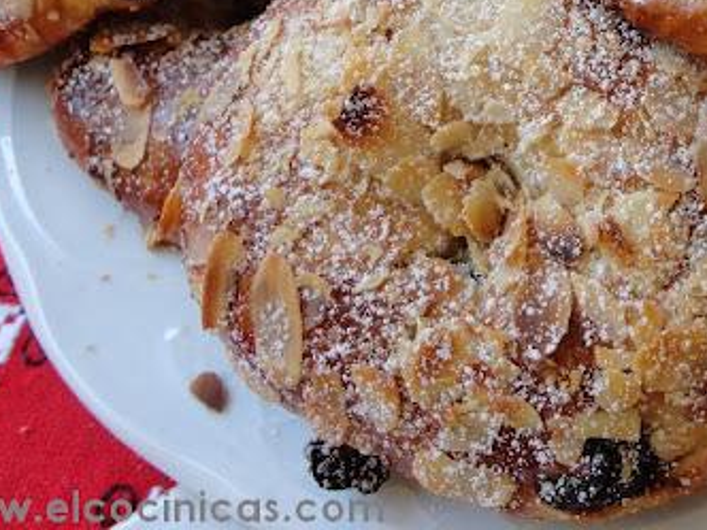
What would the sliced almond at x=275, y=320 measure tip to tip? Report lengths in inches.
Best guess, 0.8 in.
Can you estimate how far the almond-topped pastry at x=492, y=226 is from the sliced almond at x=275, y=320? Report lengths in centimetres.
The distance is about 3.8 cm.
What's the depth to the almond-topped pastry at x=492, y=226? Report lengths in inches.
Close to 12.2 in.
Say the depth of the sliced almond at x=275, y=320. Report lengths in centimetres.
About 30.9 cm.
